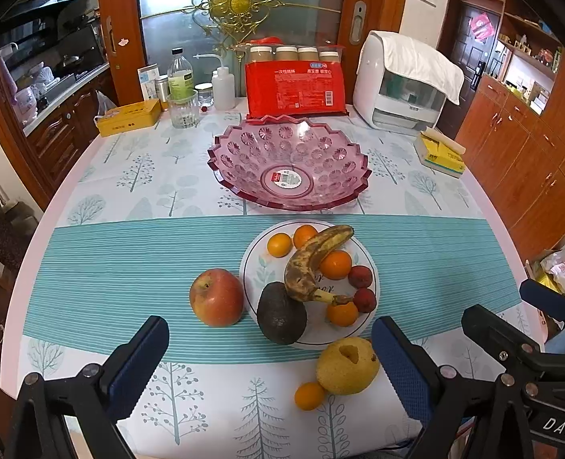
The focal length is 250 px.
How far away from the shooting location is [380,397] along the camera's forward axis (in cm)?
24.1

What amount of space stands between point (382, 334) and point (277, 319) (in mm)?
166

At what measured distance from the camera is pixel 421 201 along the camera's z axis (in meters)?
0.47

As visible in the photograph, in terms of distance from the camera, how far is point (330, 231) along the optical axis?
1.050 ft

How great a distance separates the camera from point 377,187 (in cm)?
47.9

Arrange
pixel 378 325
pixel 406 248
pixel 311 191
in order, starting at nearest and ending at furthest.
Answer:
pixel 378 325 < pixel 406 248 < pixel 311 191

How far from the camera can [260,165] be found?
1.551 ft

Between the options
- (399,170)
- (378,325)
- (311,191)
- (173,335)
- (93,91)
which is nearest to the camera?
(378,325)

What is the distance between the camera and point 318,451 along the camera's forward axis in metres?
0.20

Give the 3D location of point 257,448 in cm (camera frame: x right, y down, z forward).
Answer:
(-2.4, 24.4, 19.5)

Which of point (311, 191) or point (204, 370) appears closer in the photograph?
point (204, 370)

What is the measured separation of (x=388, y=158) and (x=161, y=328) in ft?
1.97

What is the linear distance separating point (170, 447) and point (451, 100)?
95.3 cm

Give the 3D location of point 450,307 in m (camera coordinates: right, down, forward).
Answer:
(0.280, 0.122, 0.324)

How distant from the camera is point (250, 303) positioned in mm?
309

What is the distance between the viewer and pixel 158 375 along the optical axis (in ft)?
0.77

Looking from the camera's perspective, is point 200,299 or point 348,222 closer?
point 200,299

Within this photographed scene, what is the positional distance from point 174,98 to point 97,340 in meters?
0.64

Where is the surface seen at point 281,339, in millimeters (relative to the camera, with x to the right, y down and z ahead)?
(0, 118, 248)

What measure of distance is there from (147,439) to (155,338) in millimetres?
242

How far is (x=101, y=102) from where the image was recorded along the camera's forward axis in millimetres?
1329

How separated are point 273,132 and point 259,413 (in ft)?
1.61
